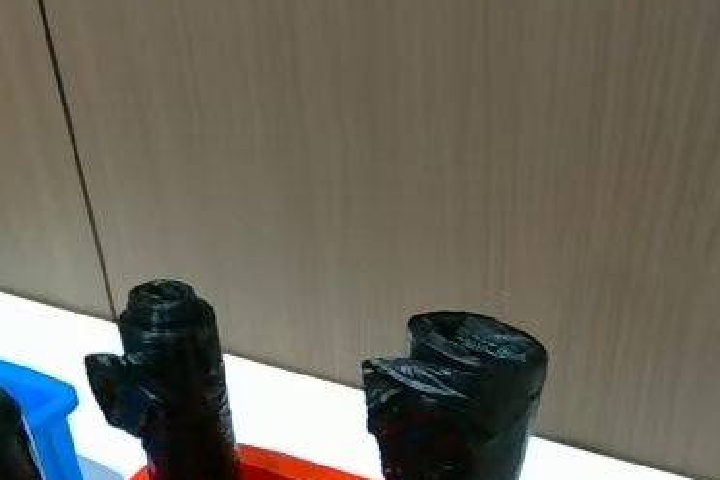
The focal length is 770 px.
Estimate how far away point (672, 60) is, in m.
0.332
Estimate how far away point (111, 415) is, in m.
0.308
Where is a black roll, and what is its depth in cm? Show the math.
Location: (163, 393)
Opposite edges: (103, 410), (225, 389)
Size in the image = sqrt((225 - 103)**2 + (410 - 389)**2) = 124 px
True size ~ 5.0 cm
Distance from the camera = focal length * true size / size in the image = 770 * 5.0 / 124 = 31.0 cm
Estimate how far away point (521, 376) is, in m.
0.229
